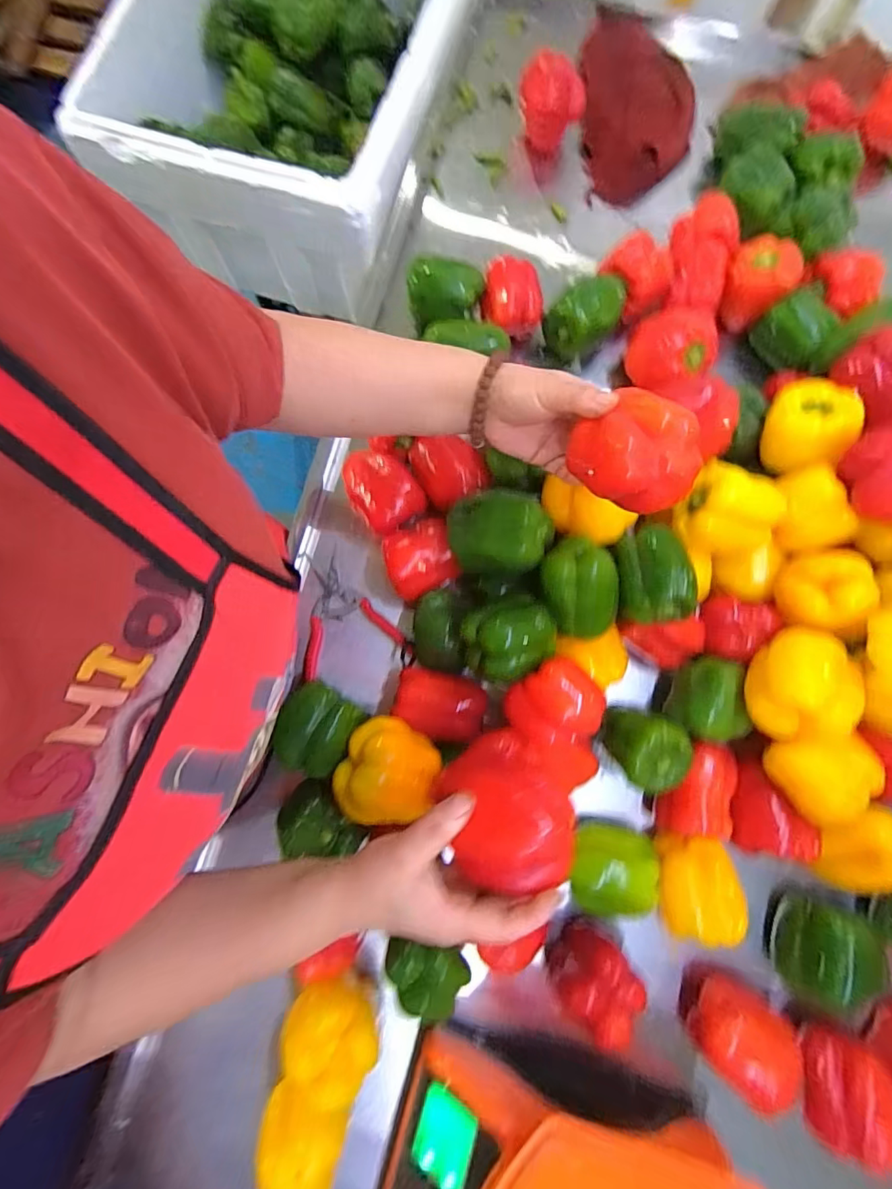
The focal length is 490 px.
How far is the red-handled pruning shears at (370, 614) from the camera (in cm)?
57.5
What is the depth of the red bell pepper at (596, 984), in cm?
46.6
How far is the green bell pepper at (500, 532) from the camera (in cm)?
49.6
